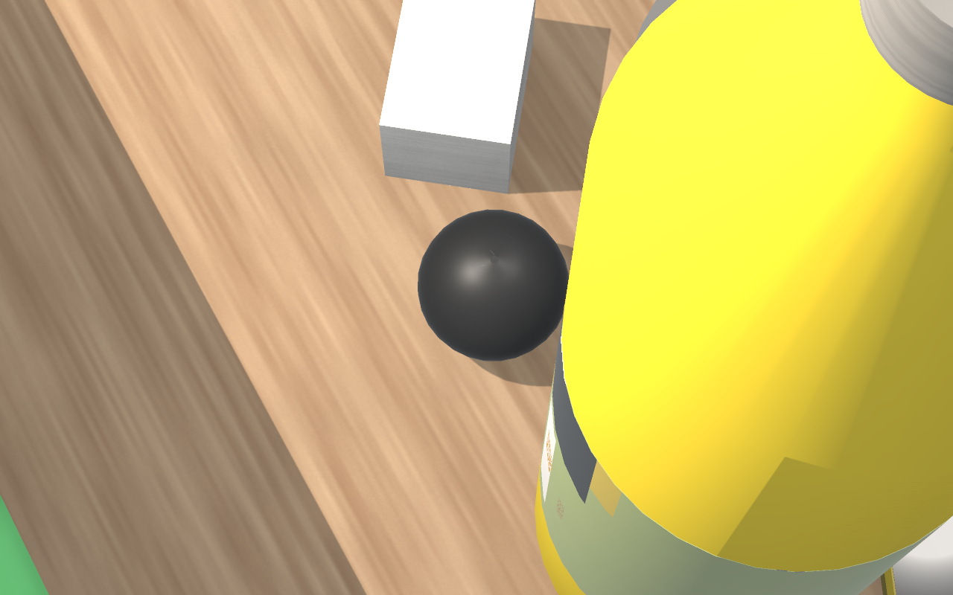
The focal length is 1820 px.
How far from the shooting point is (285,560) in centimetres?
49.3

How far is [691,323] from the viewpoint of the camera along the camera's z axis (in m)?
0.26

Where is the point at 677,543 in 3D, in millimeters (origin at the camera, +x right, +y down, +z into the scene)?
(38, 46, 342)

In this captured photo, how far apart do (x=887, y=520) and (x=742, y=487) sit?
1.01 inches

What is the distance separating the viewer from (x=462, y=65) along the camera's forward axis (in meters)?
0.50

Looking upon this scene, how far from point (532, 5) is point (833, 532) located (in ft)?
0.79

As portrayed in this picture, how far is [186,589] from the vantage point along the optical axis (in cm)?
49.0

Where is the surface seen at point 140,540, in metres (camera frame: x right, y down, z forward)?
(-0.091, 0.066, 0.494)

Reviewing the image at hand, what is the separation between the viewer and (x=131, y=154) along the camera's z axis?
53.1cm

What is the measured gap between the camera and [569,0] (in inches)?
21.56

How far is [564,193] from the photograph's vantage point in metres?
0.53

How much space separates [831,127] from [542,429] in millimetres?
283

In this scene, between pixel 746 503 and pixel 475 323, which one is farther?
pixel 475 323

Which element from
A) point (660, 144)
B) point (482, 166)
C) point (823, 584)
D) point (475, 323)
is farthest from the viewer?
point (482, 166)

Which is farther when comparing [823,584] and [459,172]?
[459,172]

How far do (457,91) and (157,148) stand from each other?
0.312 feet

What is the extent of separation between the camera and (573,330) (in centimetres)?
31.9

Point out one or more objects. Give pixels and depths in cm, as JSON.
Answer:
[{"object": "block", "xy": [457, 91], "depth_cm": 49.8}]
